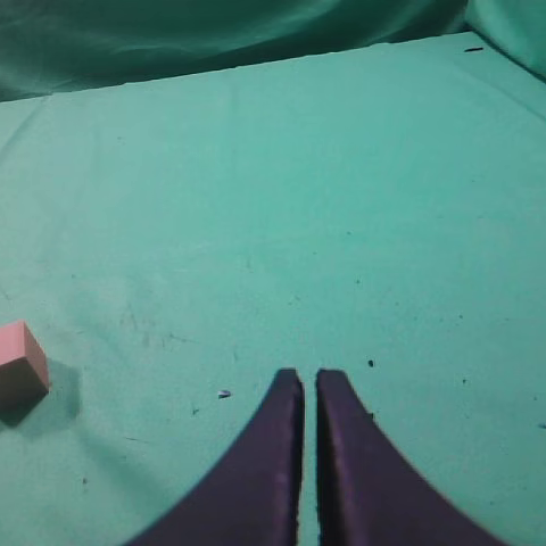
Input: Sideways move to line up with the cube, please.
Output: 152mm left.
Input: how far ahead along the gripper direction is the cube
Output: 146mm.
